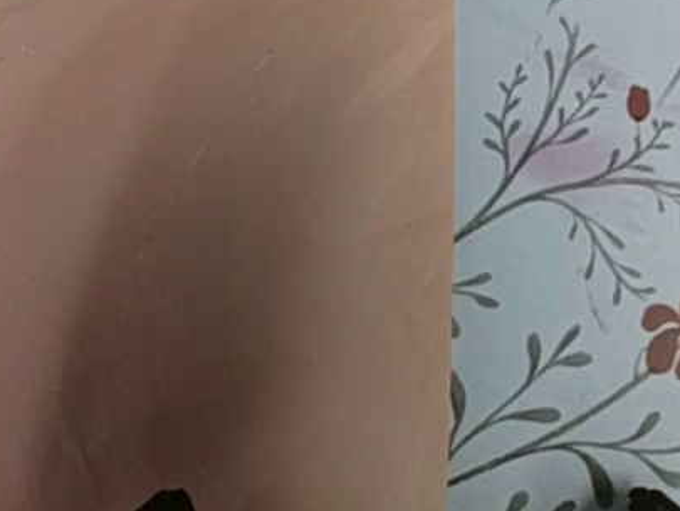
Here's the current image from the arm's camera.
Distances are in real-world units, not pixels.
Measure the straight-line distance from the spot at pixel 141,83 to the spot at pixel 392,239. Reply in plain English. Straight-line distance, the spot at pixel 141,83 to the spot at pixel 392,239: 77 millimetres.
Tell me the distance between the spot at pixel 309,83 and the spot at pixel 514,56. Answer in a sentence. The Euclidean distance from the spot at pixel 309,83 to the spot at pixel 514,56 measures 45 millimetres.
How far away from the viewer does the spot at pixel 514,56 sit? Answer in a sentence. From the viewpoint of this photo, the spot at pixel 514,56 is 113 millimetres away.
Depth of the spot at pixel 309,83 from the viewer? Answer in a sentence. The picture puts the spot at pixel 309,83 at a depth of 123 millimetres.
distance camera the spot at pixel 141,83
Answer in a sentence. Along the camera's viewing axis, the spot at pixel 141,83 is 136 millimetres out.
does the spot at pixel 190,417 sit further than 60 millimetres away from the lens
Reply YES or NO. YES.
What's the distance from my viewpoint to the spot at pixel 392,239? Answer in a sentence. The spot at pixel 392,239 lies at roughly 112 millimetres from the camera.
